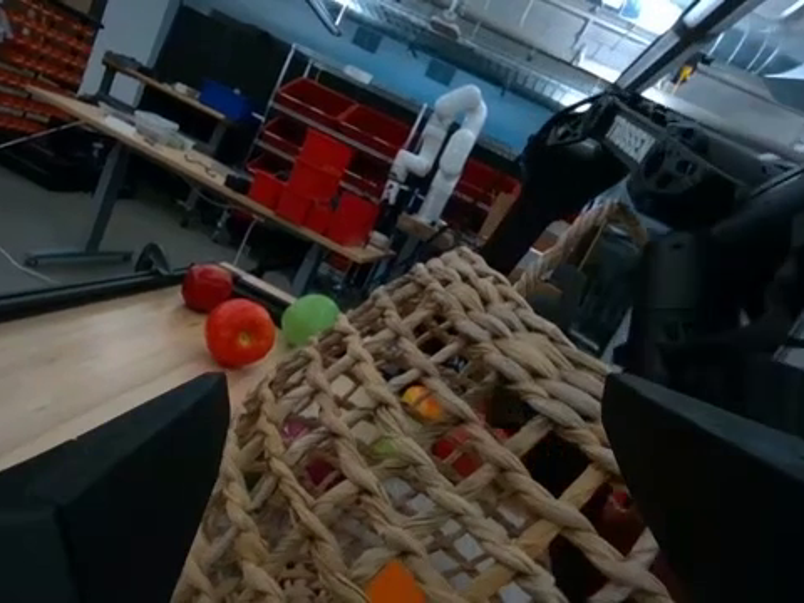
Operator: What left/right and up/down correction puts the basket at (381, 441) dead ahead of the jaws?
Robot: Left: 9 millimeters and down: 53 millimeters
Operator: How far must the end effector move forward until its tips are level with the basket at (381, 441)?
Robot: 65 millimeters
